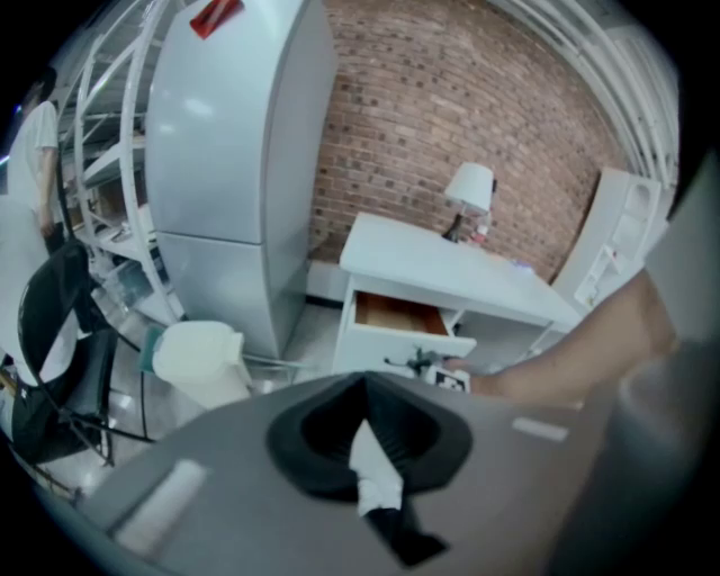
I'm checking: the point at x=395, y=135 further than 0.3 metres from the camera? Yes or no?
yes
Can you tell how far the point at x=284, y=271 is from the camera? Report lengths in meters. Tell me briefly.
0.668 metres, roughly.
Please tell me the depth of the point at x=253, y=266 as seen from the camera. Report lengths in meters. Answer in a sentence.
I'd say 0.452 metres.
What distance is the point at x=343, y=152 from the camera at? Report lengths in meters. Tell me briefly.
Depth: 0.732 metres.
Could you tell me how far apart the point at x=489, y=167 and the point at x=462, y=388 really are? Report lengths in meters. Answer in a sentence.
I get 1.139 metres.
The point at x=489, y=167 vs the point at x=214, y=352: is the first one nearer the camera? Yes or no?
no
